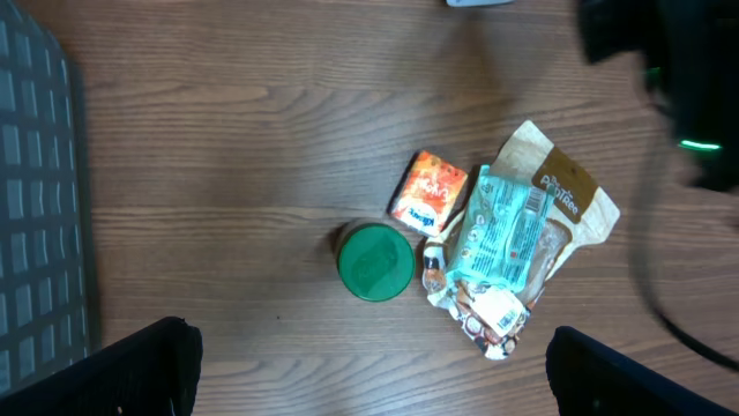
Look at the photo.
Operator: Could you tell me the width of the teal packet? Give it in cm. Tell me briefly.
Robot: That'd be about 7.3 centimeters.
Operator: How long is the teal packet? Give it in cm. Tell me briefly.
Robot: Around 10.7 centimeters long.
